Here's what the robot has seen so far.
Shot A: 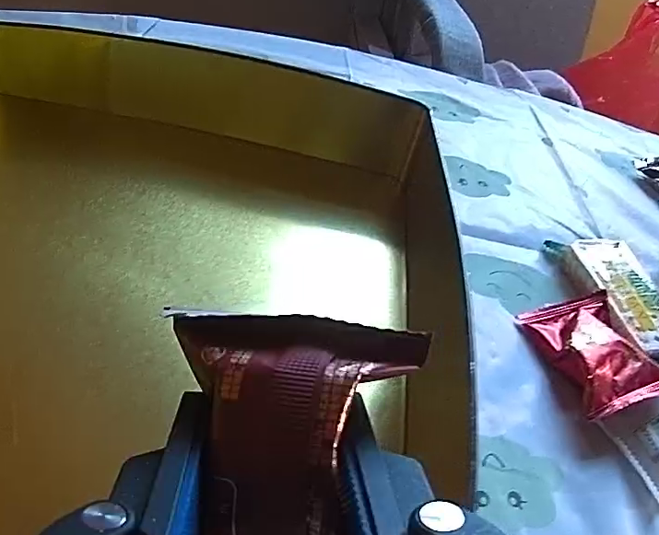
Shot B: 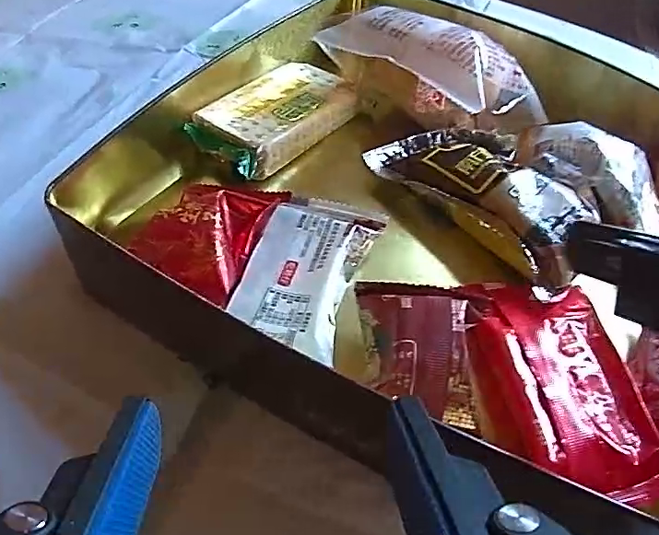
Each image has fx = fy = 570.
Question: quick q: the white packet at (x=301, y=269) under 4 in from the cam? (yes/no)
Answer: No

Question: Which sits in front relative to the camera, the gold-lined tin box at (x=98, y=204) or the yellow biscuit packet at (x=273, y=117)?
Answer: gold-lined tin box

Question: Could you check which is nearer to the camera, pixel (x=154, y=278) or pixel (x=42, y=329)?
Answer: pixel (x=154, y=278)

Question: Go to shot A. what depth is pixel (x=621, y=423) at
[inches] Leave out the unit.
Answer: 8.8

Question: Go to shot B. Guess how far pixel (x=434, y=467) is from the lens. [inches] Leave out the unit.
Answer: 3.6

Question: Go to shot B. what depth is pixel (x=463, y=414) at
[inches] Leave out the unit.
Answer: 7.4

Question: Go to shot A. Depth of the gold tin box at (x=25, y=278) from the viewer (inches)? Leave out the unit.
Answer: 8.3

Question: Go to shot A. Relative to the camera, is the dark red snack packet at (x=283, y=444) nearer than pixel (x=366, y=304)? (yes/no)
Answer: Yes

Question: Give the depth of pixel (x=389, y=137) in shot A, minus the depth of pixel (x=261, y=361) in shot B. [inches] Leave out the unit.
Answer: 5.2

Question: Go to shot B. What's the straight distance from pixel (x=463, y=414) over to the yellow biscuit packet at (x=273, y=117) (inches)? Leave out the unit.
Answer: 6.8

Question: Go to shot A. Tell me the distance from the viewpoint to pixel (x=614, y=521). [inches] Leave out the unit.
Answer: 7.6

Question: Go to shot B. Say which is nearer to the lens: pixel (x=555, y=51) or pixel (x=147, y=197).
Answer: pixel (x=147, y=197)

